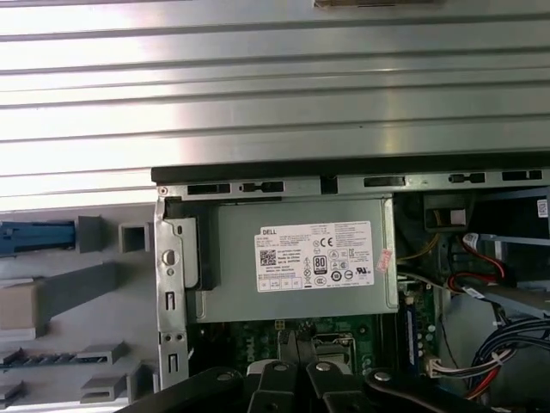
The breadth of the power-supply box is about 7.6 cm.
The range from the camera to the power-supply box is 22.3 cm.
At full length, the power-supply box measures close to 10.7 cm.
